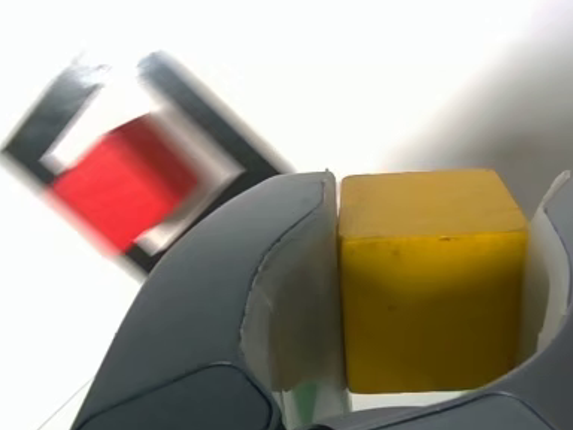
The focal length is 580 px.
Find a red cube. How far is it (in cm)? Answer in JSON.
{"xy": [133, 179], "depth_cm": 23.6}
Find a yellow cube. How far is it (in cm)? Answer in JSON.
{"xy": [431, 239], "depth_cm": 10.4}
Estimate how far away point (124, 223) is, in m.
0.243
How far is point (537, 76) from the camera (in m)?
0.247
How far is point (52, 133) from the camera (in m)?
0.274
